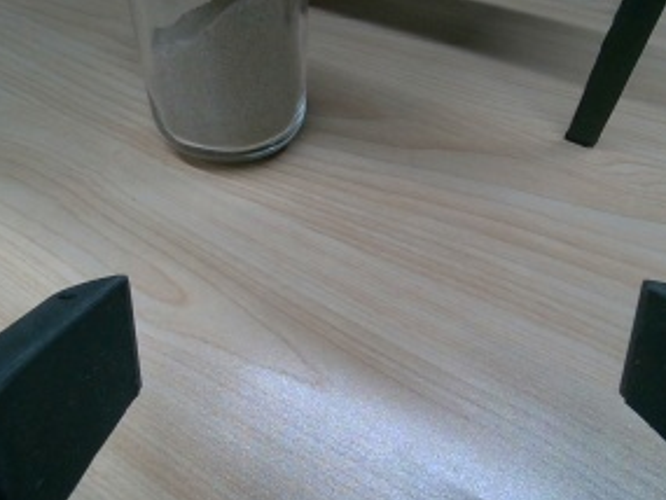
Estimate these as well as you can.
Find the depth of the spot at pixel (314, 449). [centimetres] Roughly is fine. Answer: 11 centimetres.
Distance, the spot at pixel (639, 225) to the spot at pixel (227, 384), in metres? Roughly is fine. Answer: 0.14 metres.
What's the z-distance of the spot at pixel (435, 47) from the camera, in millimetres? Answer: 256 millimetres.
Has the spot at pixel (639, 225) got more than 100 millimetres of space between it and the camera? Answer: Yes.
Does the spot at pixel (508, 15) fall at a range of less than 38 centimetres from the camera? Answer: Yes.
